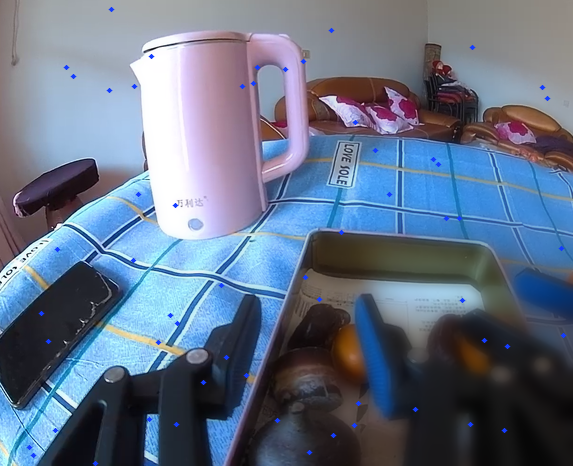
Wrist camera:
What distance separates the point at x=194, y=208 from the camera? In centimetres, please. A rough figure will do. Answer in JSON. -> {"value_cm": 29}
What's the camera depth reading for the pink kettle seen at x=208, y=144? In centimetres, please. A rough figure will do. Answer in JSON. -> {"value_cm": 27}
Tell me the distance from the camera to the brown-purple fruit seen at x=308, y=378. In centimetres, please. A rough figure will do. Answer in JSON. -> {"value_cm": 13}
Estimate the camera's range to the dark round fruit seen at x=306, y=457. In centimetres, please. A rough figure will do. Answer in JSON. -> {"value_cm": 7}
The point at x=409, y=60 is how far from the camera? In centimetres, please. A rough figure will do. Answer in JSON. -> {"value_cm": 320}
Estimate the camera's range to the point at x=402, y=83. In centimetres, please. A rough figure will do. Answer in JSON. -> {"value_cm": 327}
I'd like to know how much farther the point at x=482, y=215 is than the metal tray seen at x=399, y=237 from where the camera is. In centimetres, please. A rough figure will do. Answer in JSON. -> {"value_cm": 9}
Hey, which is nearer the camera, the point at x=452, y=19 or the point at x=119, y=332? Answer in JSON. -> {"value": "point at x=119, y=332"}
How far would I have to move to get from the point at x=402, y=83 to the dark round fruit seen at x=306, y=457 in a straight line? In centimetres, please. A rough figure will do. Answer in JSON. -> {"value_cm": 414}
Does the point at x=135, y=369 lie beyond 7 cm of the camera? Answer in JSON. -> {"value": true}
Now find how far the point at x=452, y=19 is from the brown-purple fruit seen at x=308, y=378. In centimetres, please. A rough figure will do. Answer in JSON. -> {"value_cm": 487}
